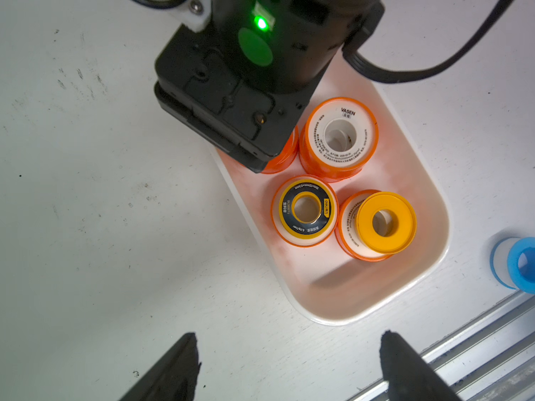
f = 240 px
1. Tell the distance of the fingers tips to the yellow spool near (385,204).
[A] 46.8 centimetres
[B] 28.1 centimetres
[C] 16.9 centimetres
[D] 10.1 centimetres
[C] 16.9 centimetres
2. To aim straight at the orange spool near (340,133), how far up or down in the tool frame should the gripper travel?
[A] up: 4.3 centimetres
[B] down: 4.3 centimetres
[A] up: 4.3 centimetres
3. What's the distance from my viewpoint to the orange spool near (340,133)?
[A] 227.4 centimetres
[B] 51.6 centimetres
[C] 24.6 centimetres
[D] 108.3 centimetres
[C] 24.6 centimetres
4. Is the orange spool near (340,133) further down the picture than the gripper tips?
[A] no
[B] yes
[A] no
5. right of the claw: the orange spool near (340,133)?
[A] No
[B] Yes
[B] Yes
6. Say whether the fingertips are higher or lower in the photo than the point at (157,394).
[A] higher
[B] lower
[A] higher
